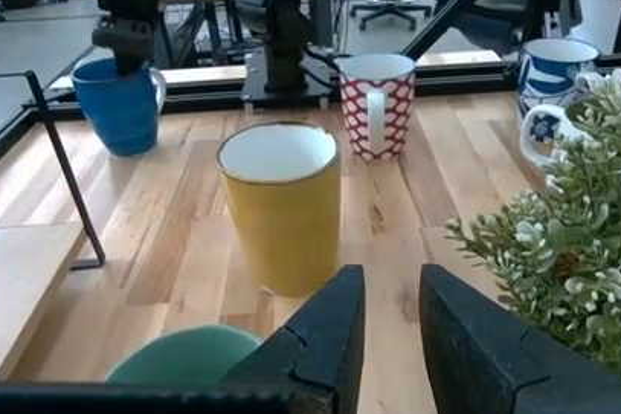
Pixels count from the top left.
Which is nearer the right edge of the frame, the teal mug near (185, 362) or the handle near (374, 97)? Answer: The handle.
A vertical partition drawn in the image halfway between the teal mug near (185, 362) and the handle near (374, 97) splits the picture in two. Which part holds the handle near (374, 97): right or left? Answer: Right.
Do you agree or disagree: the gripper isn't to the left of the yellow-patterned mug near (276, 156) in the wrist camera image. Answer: Agree.
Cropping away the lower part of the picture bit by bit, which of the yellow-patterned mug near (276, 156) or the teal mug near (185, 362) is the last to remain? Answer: The yellow-patterned mug.
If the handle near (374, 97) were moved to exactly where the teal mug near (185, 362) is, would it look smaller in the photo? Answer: No.
